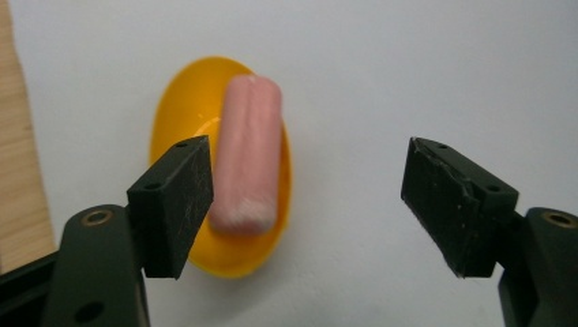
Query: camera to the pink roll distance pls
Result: 13.5 cm
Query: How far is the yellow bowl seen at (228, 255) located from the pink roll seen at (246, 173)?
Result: 4.0 cm
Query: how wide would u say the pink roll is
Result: 3.0 cm
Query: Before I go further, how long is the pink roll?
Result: 8.1 cm
